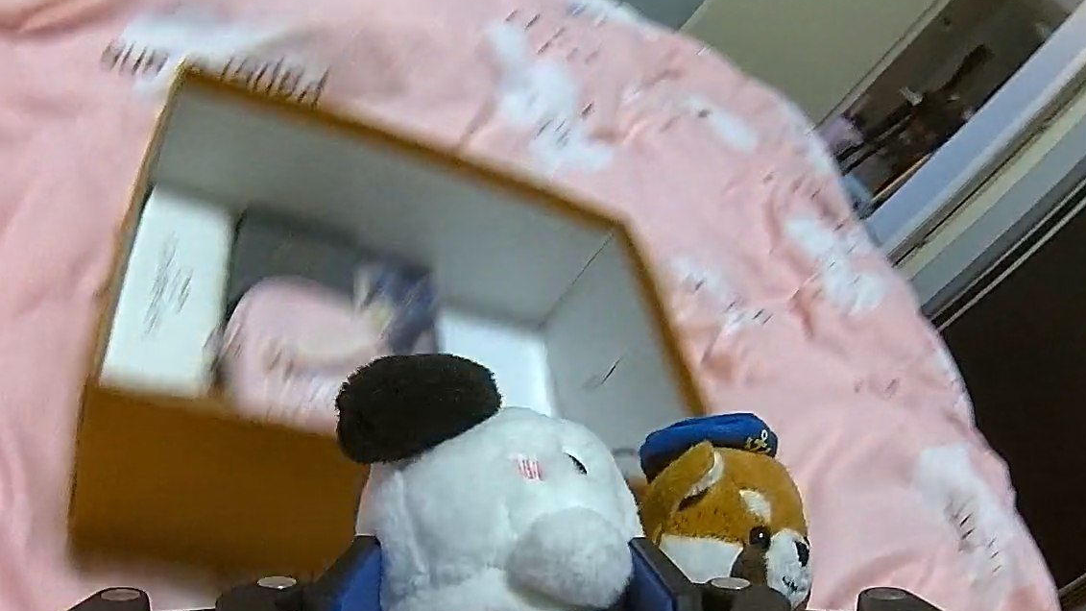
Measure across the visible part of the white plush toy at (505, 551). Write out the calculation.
True span ≈ 4.6 cm
Endpoints: (384, 557), (628, 545)
Apparent span = √((628 - 384)² + (557 - 545)²) = 244 px
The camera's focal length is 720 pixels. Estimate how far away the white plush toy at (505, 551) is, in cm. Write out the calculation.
Distance = focal length · true span / apparent span = 720 · 4.6 / 244 = 13.6 cm
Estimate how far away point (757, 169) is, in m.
0.996
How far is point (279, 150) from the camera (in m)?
0.362
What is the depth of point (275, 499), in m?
0.241
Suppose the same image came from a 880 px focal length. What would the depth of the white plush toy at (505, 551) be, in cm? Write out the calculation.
Distance = focal length · true span / apparent span = 880 · 4.6 / 244 = 16.6 cm
